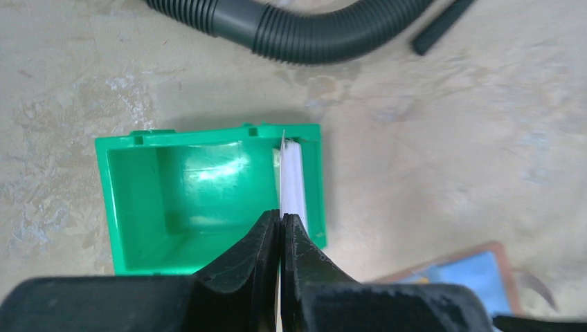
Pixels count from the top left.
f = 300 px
the point at (354, 227) to the point at (136, 60) dist (mm)	282
the point at (172, 29) to the point at (113, 68) dist (mm)	73
the point at (84, 261) to the point at (390, 198) dist (mm)	341
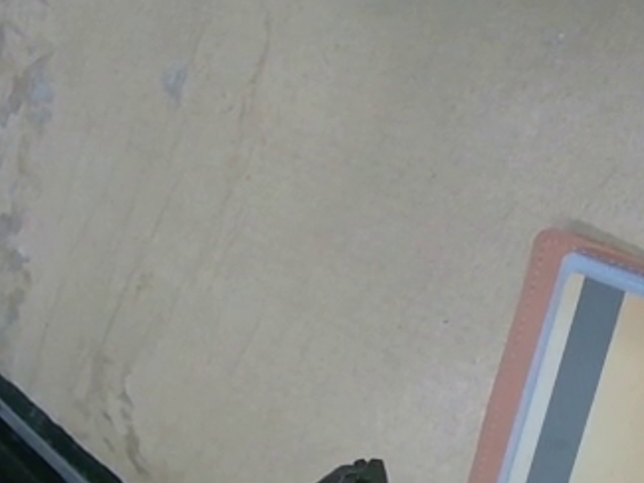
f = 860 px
the point at (498, 24) to the point at (308, 315) dist (mm)	128
the point at (312, 48) to the point at (117, 456) dist (mm)	213
the point at (26, 163) to the point at (74, 20) dist (mm)	79
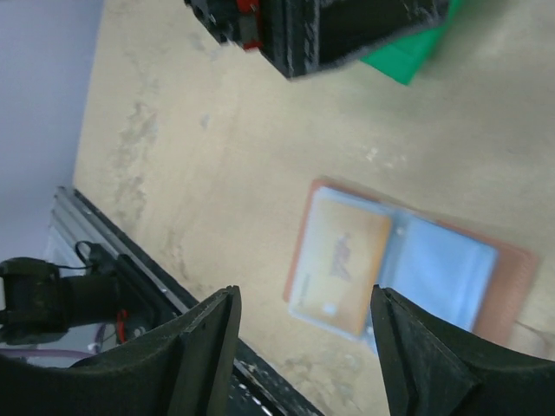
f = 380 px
the point at (41, 336) to the point at (202, 153) dist (mm)	263
the point at (7, 397) to the point at (13, 217) dist (mm)	760
the point at (182, 282) to the point at (116, 279) dist (mm)	127
